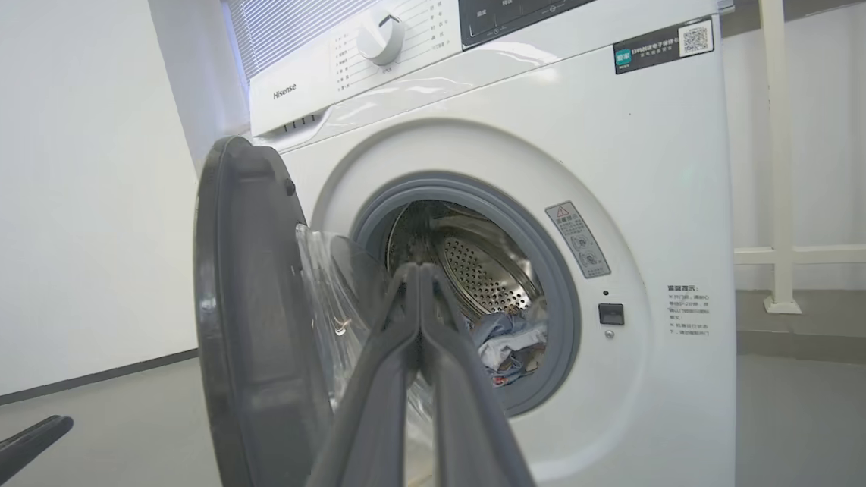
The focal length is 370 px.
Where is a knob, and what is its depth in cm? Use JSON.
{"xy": [382, 29], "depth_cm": 39.4}
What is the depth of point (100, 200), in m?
1.31
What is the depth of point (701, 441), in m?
0.32
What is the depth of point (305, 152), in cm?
50.7
